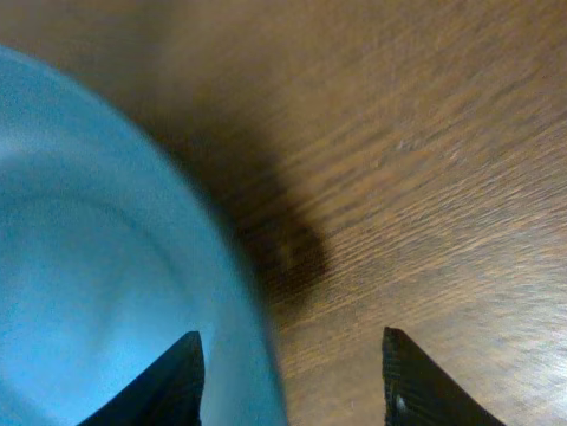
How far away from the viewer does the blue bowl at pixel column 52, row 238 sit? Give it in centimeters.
15 cm.
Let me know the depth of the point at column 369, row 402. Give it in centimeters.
13 cm.
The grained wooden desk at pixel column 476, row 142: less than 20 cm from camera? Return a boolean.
True
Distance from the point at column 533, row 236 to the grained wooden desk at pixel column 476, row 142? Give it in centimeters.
3 cm.
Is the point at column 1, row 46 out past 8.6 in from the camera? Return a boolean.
False
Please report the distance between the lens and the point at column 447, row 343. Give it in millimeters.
121 mm.
